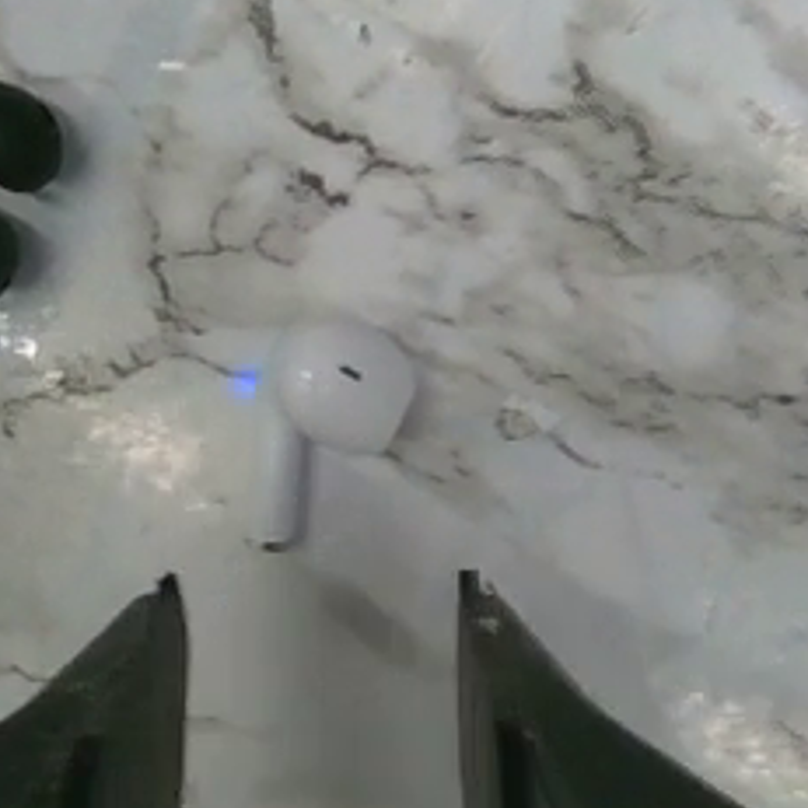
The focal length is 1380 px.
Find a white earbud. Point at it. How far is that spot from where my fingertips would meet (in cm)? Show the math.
Where the fingertips would meet: pixel (320, 630), depth ~ 14.9 cm
White earbud: pixel (341, 379), depth ~ 17.1 cm
Ahead = object depth - fingertip depth = 17.1 - 14.9 = 2.2 cm
Right of the fingertips ~ 0.2 cm
Down from the fingertips ~ -2.8 cm
Distance = sqrt(ahead**2 + right**2 + down**2) = sqrt(2.2**2 + 0.2**2 + (-2.8)**2) = 3.6 cm
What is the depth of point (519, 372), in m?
0.169
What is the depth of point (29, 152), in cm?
16.1
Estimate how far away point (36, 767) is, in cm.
9.7
